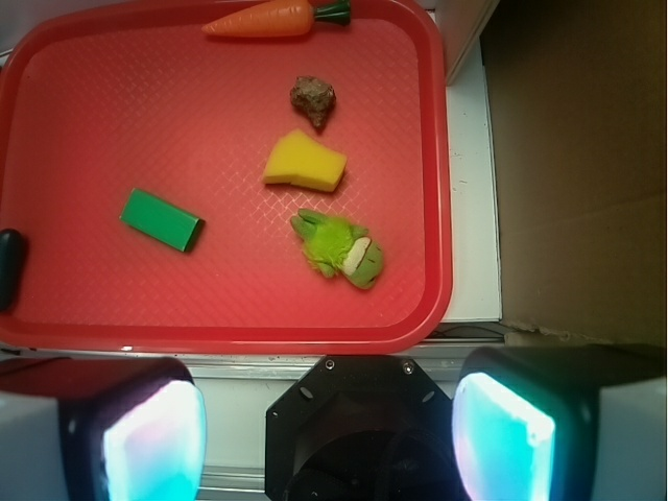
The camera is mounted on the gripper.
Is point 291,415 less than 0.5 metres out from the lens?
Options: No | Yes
Yes
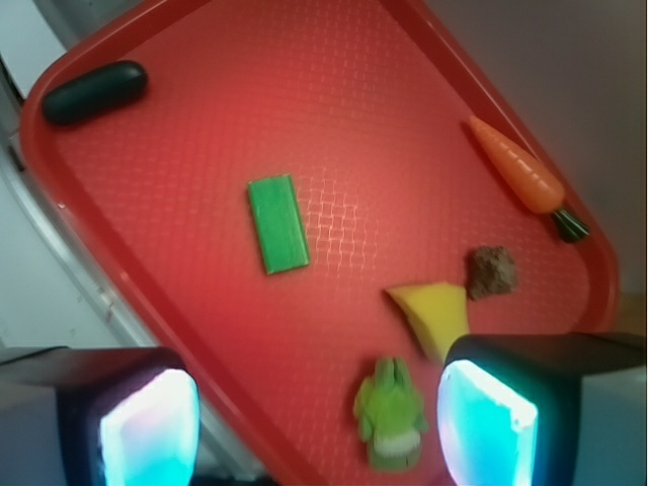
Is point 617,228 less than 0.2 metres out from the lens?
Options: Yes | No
No
